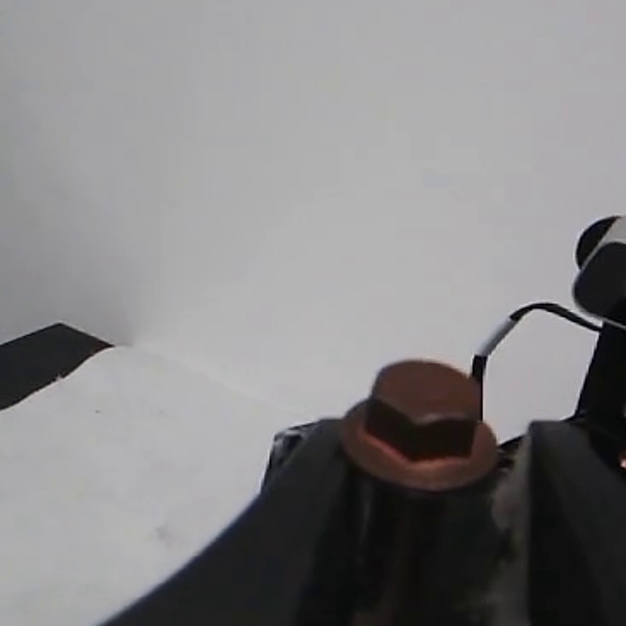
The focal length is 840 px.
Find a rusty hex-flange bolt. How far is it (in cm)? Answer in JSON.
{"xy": [420, 437], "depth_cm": 10.1}
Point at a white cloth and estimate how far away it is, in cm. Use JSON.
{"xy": [31, 522], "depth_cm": 56.7}
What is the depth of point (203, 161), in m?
0.721
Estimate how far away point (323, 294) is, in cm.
72.3
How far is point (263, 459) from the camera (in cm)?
70.2
